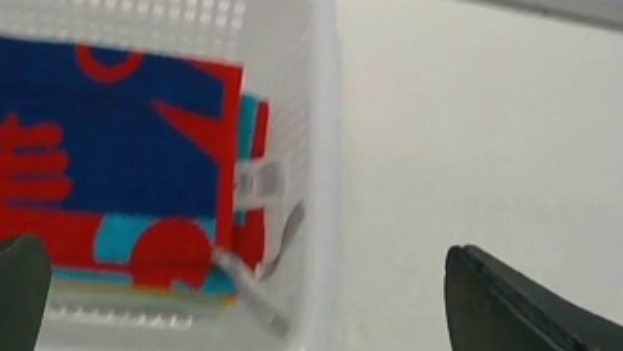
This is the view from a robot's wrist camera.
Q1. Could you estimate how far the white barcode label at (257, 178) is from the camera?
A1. 441 millimeters.

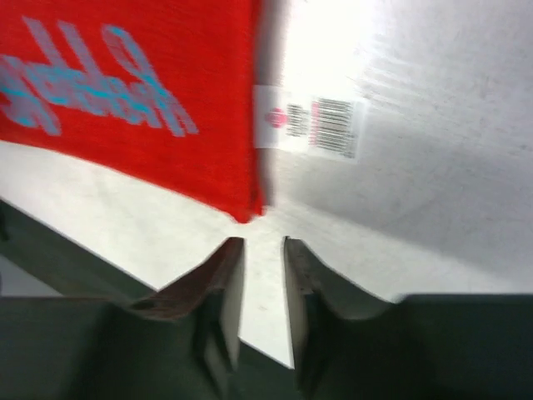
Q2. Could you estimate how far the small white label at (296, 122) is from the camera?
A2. 148 millimeters.

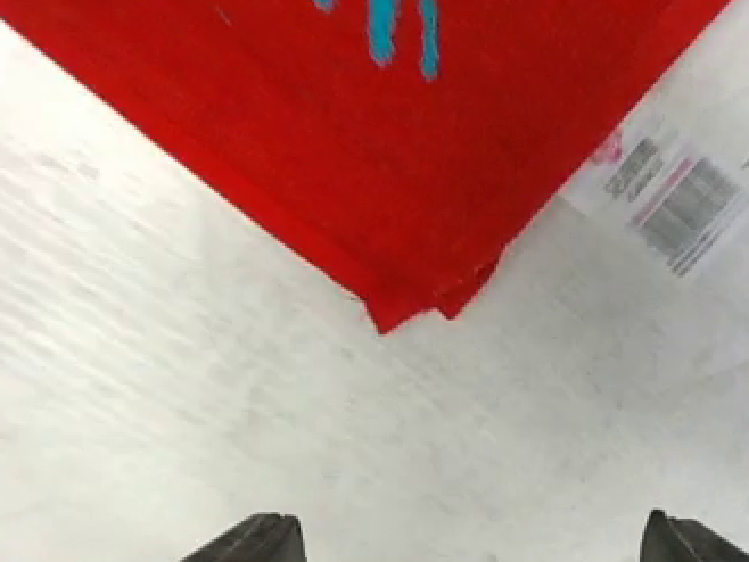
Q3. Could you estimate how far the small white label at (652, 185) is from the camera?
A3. 210 millimeters.

